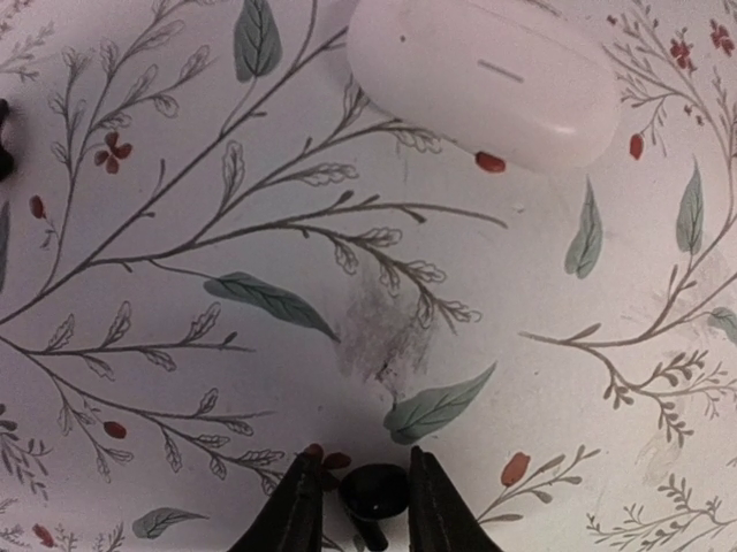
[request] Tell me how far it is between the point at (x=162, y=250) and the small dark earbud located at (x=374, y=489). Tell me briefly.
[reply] My estimate is 8.2 cm.
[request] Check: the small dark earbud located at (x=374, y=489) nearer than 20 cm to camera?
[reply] Yes
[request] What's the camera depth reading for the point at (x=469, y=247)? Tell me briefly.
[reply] Maybe 9.3 cm.
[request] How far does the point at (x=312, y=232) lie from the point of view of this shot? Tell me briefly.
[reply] The depth is 9.3 cm.
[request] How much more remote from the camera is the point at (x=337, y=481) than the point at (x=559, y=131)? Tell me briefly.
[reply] Estimated 2.2 cm.
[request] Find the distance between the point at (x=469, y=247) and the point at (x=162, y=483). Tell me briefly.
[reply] Best guess: 11.0 cm.
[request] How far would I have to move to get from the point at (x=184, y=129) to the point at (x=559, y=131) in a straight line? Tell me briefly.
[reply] They're about 9.0 cm apart.
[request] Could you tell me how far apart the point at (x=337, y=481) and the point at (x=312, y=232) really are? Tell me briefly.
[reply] ~6.6 cm
